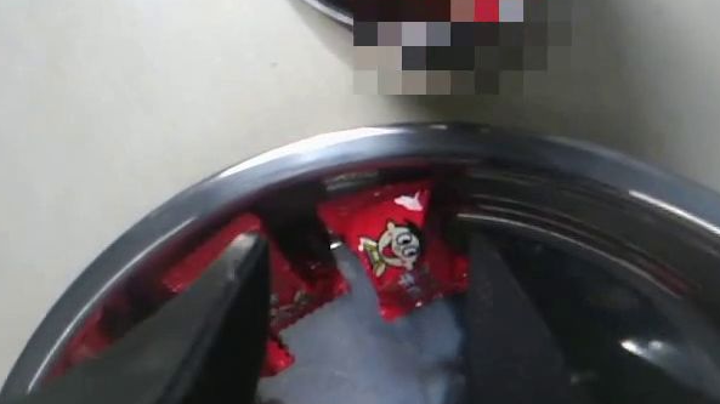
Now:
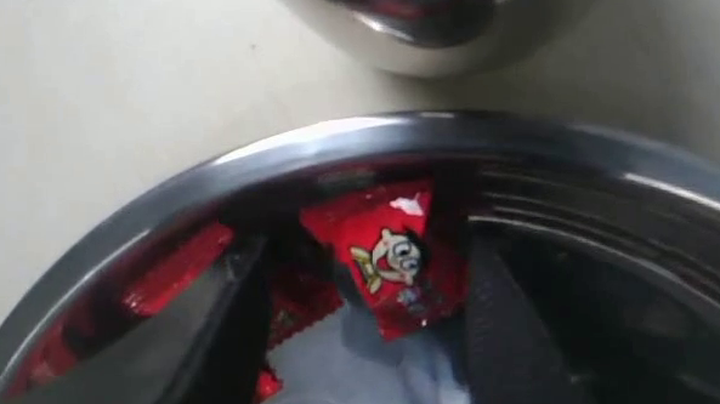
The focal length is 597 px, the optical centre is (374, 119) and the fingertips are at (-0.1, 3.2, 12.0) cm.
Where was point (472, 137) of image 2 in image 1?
[463, 145]
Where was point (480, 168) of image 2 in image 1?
[469, 171]
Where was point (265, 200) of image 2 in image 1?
[285, 197]
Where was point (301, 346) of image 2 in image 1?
[312, 324]
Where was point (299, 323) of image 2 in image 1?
[311, 304]
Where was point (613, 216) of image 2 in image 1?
[581, 215]
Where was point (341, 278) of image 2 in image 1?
[351, 263]
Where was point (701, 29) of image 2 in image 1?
[653, 62]
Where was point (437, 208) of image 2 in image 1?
[433, 204]
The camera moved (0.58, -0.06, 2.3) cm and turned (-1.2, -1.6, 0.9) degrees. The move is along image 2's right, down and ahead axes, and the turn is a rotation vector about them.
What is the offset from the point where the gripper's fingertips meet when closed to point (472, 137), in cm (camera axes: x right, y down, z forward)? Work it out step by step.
Same point in image 1: (463, 145)
Lens distortion: small
Without the rotation = (463, 145) rotated by (1.2, 1.6, -0.9) degrees = (480, 131)
Shift in x = 480 - 472 = 8 px, too small to triangulate
Depth ≈ 10.4 cm
Right of the camera = (x - centre x) · depth / focal length = (472 - 374) · 10.4 / 597 = 1.7 cm
Down from the camera = (y - centre y) · depth / focal length = (137 - 119) · 10.4 / 597 = 0.3 cm
Offset = (right, down, depth) - fingertips = (1.7, 0.3, 10.4) - (-0.1, 3.2, 12.0) = (1.8, -2.9, -1.6) cm
Is that point where the fingertips would close? no
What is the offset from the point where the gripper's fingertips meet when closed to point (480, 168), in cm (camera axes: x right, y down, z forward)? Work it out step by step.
Same point in image 1: (469, 171)
Lens distortion: small, but the shift is too small to rely on once the turn is undone
Depth ≈ 11.2 cm
Right of the camera = (x - centre x) · depth / focal length = (480 - 374) · 11.2 / 597 = 2.0 cm
Down from the camera = (y - centre y) · depth / focal length = (168 - 119) · 11.2 / 597 = 0.9 cm
Offset = (right, down, depth) - fingertips = (2.0, 0.9, 11.2) - (-0.1, 3.2, 12.0) = (2.1, -2.3, -0.8) cm
Is that point where the fingertips would close? no
